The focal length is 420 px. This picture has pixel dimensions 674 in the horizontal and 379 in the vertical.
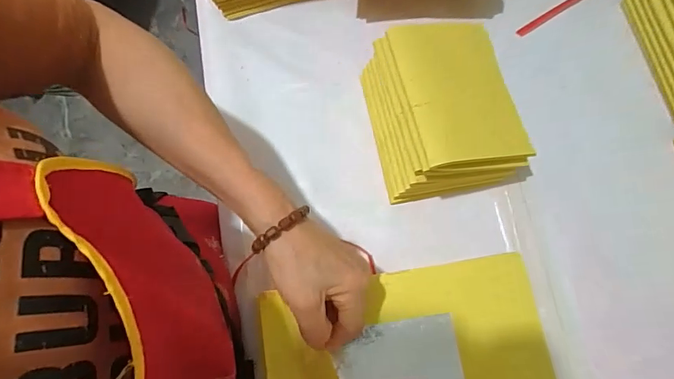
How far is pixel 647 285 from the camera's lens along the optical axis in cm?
45.1

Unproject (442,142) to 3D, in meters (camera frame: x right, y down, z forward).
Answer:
(0.093, -0.041, 0.369)

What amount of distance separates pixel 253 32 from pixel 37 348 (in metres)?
0.428

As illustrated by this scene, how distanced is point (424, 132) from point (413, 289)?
138mm

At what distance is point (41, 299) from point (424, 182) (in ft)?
1.049

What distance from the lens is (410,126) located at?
396 mm

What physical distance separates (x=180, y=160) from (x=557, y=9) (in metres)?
0.471

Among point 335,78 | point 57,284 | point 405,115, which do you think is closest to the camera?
point 57,284

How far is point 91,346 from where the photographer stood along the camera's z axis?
0.181 metres

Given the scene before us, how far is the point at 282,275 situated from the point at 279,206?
1.94 inches

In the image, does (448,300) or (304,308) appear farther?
(448,300)

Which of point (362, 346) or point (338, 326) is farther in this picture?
point (362, 346)

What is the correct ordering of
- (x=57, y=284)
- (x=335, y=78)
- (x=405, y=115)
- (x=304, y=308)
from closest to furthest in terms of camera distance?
(x=57, y=284)
(x=304, y=308)
(x=405, y=115)
(x=335, y=78)

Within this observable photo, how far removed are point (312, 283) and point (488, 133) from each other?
21.0cm

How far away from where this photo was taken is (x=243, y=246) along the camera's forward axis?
1.449 ft

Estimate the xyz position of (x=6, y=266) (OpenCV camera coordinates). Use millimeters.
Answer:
(-127, 30, 162)

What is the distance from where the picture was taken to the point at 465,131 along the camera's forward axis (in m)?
0.374

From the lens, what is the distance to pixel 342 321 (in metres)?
0.305

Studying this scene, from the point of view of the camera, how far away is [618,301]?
1.474 ft

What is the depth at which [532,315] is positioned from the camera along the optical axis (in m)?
0.334

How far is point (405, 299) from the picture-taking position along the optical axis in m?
0.355

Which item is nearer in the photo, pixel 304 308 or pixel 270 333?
pixel 304 308

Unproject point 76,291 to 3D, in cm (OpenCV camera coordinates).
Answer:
(-11.2, 4.4, 18.1)
